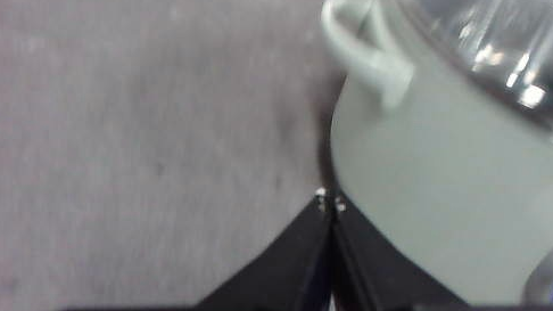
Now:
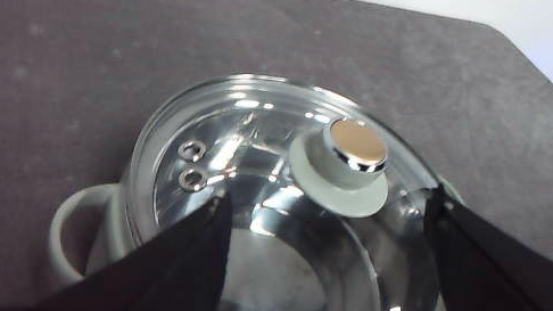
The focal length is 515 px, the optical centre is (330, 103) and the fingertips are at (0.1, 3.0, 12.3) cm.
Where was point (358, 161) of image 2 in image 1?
out of view
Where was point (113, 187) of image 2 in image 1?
[372, 3]
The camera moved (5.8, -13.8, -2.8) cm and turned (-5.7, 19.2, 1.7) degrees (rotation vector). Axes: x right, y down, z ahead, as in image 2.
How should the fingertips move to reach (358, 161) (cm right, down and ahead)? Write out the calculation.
Same point in image 1: out of view, so can't triangulate
Depth ~ 30.5 cm
Right of the camera = (x - centre x) * depth / focal length = (358 - 330) * 30.5 / 515 = 1.7 cm
Down from the camera = (y - centre y) * depth / focal length = (161 - 103) * 30.5 / 515 = 3.4 cm
From the fingertips = (right, down, depth) - fingertips = (1.7, 3.4, 30.5) - (0.1, 3.0, 12.3) = (1.6, 0.4, 18.2) cm
If I closed now, would that point be between the fingertips? no
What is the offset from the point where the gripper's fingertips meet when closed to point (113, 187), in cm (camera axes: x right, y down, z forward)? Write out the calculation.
Same point in image 1: (372, 3)
Lens distortion: small
With the camera's turn undone = (372, 3) rotated by (5.7, -19.2, -1.7) degrees = (191, -54)
Parallax in y = -54 - 187 = -241 px
Pixels from centre = -54 - 103 = -157 px
Depth = (focal length * move down - pixels from centre * move ahead) / parallax = (515 * (-13.8) - (-157) * (-2.8)) / (-241) = (-7107 - 439.6) / (-241) = -7546.6 / (-241) = 31.3 cm
Right of the camera = (x - centre x) * depth / focal length = (113 - 330) * 31.3 / 515 = -13.2 cm
Down from the camera = (y - centre y) * depth / focal length = (187 - 103) * 31.3 / 515 = 5.1 cm
From the fingertips = (right, down, depth) - fingertips = (-13.2, 5.1, 31.3) - (0.1, 3.0, 12.3) = (-13.3, 2.1, 19.0) cm
If I closed now, would that point be between the fingertips? no
